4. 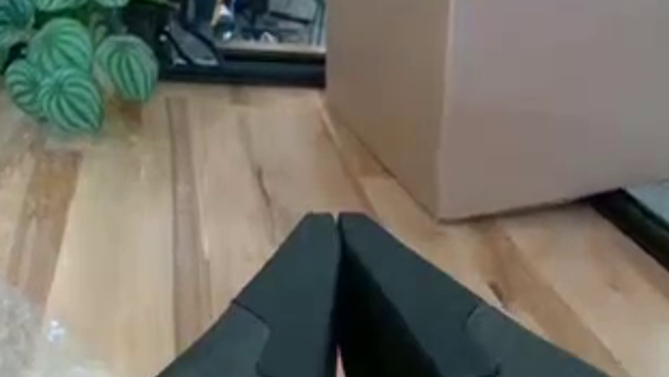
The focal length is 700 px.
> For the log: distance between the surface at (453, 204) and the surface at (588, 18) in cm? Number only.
15.4
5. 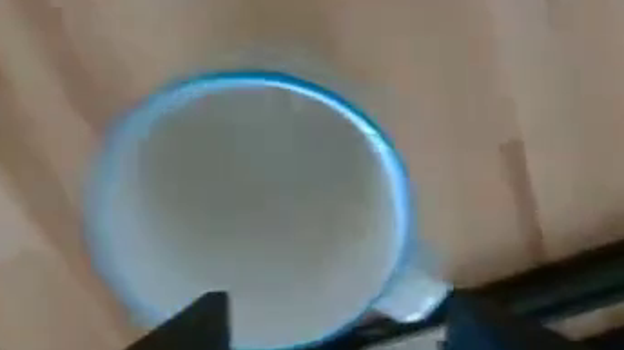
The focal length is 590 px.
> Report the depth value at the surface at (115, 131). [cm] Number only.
24.8
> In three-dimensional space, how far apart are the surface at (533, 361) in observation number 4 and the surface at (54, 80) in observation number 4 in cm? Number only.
56.7
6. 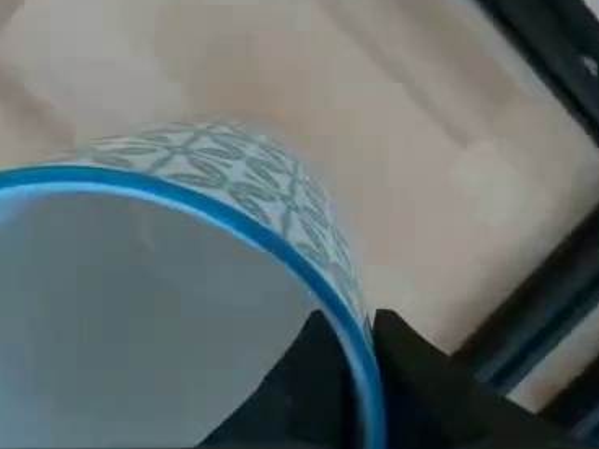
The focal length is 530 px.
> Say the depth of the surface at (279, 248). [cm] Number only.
7.3
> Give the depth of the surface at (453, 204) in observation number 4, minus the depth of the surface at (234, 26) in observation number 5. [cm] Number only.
26.6
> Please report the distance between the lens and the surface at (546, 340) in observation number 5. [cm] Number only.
8.3
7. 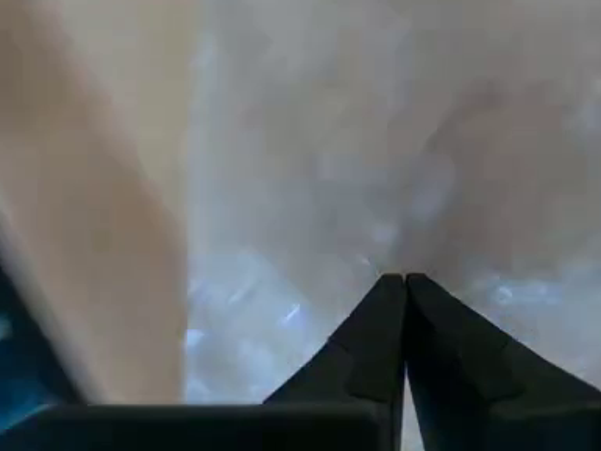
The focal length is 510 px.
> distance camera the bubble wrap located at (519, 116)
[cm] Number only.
9.6
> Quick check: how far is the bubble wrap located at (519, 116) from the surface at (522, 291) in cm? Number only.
3.7
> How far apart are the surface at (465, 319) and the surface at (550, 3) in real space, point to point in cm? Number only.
6.1
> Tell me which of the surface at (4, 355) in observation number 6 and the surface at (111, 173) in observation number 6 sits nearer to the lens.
surface at (111, 173) in observation number 6
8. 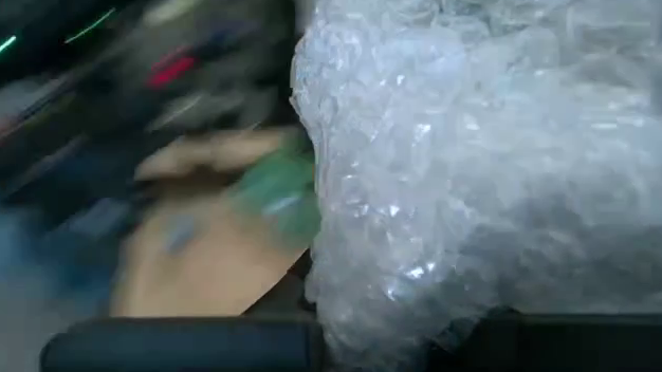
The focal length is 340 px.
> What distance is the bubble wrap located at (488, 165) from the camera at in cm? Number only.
5.9
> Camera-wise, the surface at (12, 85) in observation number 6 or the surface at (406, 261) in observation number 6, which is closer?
surface at (12, 85) in observation number 6
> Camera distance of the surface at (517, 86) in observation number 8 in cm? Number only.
6.6
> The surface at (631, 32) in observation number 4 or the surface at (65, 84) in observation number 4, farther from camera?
surface at (65, 84) in observation number 4
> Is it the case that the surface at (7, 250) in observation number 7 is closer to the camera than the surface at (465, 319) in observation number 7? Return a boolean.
false
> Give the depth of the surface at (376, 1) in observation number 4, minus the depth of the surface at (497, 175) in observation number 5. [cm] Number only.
25.4
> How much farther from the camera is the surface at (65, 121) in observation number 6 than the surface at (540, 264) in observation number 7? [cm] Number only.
8.7
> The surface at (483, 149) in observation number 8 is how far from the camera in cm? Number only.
6.0
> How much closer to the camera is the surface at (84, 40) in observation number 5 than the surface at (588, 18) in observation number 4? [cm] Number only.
23.7
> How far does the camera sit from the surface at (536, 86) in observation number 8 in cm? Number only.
6.6
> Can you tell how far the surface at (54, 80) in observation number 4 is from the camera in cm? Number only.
56.2
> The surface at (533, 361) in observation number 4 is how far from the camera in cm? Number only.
6.5
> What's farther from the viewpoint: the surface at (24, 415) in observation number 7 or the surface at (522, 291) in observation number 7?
surface at (24, 415) in observation number 7
